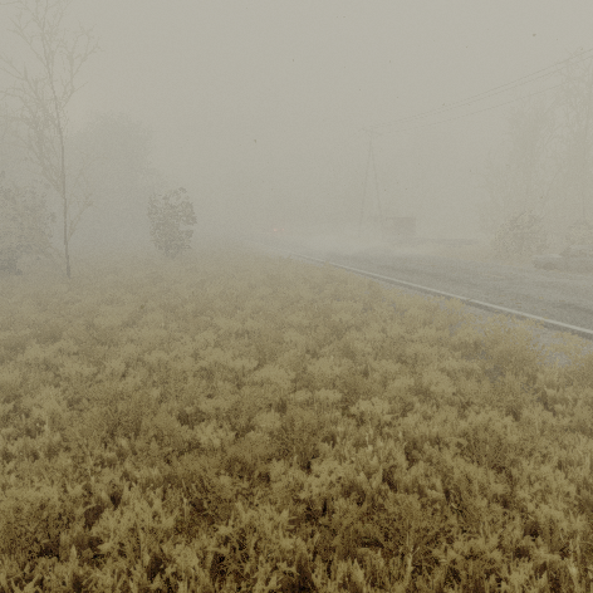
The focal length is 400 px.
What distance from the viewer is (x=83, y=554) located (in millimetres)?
3922

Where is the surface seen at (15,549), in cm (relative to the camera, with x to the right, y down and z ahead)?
(-257, 231, 396)

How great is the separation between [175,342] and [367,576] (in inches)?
271

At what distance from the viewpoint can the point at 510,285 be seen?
14.4 metres

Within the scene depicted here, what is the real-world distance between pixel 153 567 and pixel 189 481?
0.94 m

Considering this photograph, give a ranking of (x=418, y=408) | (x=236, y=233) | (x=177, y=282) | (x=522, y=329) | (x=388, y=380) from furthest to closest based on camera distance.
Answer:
1. (x=236, y=233)
2. (x=177, y=282)
3. (x=522, y=329)
4. (x=388, y=380)
5. (x=418, y=408)

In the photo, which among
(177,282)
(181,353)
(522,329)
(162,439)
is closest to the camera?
(162,439)

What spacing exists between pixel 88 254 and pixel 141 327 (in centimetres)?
2421

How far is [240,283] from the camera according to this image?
16.0 meters

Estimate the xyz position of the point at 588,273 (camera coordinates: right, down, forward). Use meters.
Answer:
(13.52, -1.11, 18.15)

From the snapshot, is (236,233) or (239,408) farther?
(236,233)

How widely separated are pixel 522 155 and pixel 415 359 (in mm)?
23718

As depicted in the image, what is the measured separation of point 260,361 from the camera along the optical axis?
8.55 meters

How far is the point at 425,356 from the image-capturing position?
315 inches

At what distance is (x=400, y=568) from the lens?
3922mm

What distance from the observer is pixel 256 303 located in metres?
12.7

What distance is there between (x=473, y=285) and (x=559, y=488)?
11.7 metres

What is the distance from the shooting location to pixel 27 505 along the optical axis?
406 centimetres

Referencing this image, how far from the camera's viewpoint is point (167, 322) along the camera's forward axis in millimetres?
11520

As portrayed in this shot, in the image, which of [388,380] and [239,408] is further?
[388,380]

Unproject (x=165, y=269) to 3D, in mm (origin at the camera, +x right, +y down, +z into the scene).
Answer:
(-7179, -1551, 22263)

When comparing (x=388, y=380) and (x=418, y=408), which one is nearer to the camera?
(x=418, y=408)

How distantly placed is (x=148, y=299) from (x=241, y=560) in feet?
35.7
